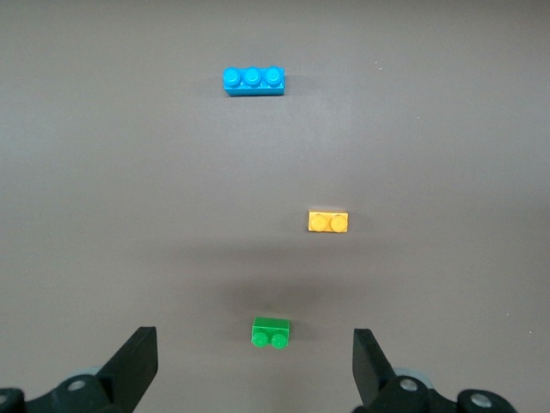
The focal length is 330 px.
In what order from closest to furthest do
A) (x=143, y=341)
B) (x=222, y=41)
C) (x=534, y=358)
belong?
(x=143, y=341) < (x=222, y=41) < (x=534, y=358)

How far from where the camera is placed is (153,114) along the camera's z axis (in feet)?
1.846

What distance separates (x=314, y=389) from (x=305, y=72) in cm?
56.4

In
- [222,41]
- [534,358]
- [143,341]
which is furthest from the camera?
[534,358]

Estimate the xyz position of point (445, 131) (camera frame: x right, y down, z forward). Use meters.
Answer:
(0.280, -0.132, 0.552)

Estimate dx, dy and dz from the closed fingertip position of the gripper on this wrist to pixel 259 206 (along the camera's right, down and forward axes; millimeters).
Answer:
(-22, -68, 413)

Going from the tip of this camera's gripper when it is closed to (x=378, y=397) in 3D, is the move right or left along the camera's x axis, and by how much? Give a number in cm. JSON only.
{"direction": "right", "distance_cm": 4.2}

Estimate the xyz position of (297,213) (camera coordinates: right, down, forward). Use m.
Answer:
(0.035, 0.006, 0.576)

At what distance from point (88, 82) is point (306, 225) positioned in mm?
443

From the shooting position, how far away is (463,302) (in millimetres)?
587

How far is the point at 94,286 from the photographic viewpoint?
0.603 m

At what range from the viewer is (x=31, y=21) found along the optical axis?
0.549 meters

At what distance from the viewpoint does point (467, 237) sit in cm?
57.3

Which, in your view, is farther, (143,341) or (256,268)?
(256,268)

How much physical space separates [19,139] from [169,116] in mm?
269

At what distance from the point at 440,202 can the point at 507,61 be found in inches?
9.81

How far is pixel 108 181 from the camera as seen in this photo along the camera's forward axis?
0.578m

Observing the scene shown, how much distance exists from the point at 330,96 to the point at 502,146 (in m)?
0.300

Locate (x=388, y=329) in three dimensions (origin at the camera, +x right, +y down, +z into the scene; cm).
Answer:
(19.9, 21.5, 59.7)

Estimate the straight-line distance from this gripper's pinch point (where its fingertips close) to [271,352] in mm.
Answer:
487

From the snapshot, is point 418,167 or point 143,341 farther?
point 418,167

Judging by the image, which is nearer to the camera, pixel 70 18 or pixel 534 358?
pixel 70 18

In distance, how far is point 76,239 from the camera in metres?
0.593

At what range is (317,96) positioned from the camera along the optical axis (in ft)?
1.811

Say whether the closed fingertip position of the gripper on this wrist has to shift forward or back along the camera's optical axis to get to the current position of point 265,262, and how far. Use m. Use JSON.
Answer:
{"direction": "forward", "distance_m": 0.424}

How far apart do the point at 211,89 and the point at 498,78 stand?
18.60 inches

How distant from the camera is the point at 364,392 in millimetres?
131
